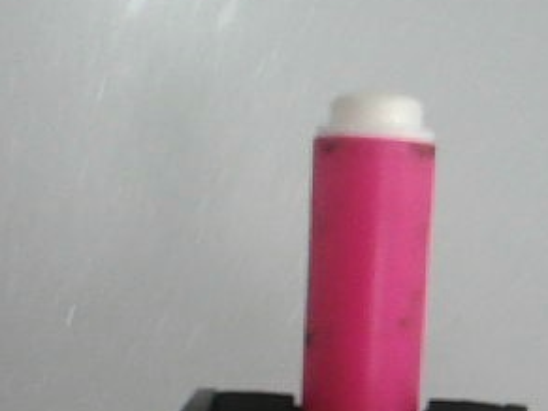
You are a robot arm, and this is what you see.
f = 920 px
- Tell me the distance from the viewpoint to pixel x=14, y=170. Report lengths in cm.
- 19.1cm.
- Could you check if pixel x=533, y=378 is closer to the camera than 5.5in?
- No.
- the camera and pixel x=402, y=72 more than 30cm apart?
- No.
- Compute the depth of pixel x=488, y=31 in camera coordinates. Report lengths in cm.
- 18.9cm.
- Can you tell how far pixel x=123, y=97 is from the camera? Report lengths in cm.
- 19.2cm.
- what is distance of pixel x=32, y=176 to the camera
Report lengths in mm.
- 191mm.
